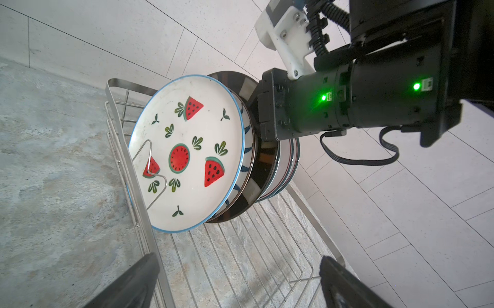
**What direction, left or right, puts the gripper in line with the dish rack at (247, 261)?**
Easy: right.

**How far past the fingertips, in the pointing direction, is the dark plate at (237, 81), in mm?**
219 mm more.

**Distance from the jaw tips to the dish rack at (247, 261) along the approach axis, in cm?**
Something like 15.8 cm.

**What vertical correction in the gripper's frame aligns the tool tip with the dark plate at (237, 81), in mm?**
You'd move 76 mm up.

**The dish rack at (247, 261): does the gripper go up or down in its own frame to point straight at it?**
You'd move down.

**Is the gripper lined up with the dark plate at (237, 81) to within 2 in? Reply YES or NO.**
NO

